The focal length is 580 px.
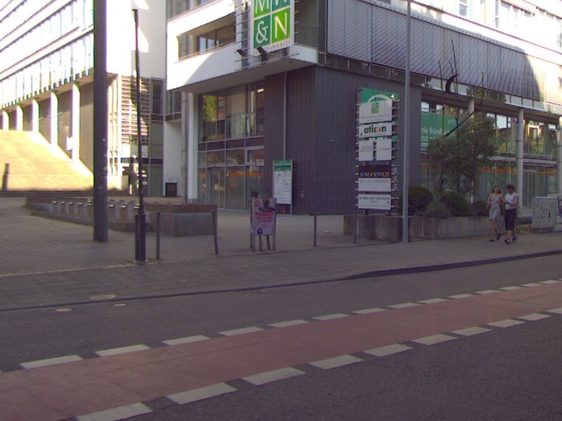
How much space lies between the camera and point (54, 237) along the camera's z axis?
1562cm

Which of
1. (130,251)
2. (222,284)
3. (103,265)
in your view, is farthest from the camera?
(130,251)

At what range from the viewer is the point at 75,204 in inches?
890

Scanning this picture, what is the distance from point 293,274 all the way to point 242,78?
750 inches

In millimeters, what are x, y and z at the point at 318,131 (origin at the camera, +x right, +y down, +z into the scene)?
(1615, -3259, 24627)

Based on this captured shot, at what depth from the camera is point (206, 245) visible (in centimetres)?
1472

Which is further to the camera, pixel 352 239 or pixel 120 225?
pixel 120 225

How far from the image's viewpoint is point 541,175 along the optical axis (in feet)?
130

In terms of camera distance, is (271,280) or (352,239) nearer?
(271,280)

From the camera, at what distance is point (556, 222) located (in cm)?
2123

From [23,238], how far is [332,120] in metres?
13.9

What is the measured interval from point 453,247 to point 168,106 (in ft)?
114

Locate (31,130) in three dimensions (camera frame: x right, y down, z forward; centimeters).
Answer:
(-2341, -735, 5606)

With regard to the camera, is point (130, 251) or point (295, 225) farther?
point (295, 225)

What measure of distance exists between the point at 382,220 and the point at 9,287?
10465 mm

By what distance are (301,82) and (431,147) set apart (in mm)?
7491

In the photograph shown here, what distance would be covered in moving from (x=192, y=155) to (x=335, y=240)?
1823 cm

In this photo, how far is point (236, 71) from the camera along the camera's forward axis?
88.7 ft

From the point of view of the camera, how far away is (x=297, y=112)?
25494mm

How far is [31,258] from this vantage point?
12.4m

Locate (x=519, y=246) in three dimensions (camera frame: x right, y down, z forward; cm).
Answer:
(673, 98, 1608)

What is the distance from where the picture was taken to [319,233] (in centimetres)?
1777

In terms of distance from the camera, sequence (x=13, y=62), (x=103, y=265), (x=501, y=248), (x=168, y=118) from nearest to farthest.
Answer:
(x=103, y=265), (x=501, y=248), (x=168, y=118), (x=13, y=62)
